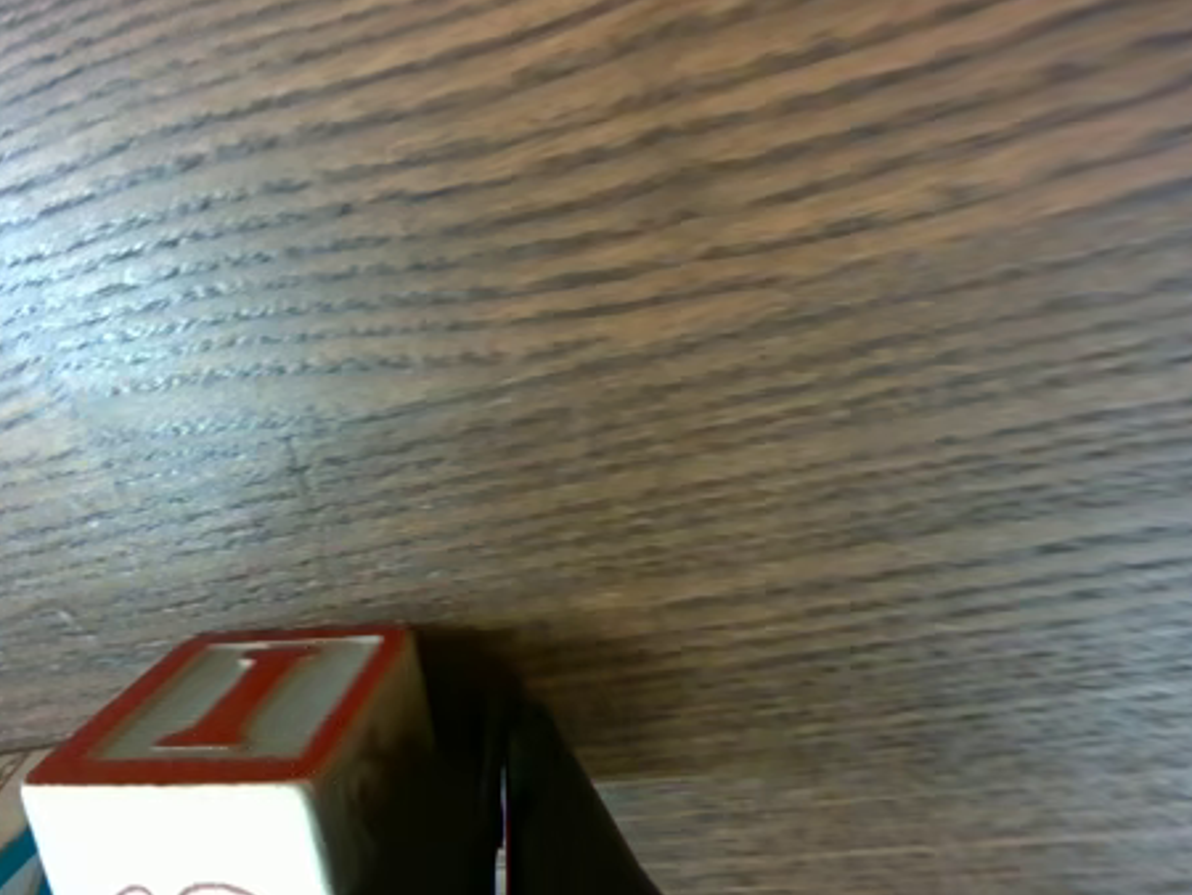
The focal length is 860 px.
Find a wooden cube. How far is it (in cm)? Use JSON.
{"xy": [202, 798], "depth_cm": 7.2}
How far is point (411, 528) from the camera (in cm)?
9.5
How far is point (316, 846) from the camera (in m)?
0.071
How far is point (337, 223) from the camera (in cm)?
8.9
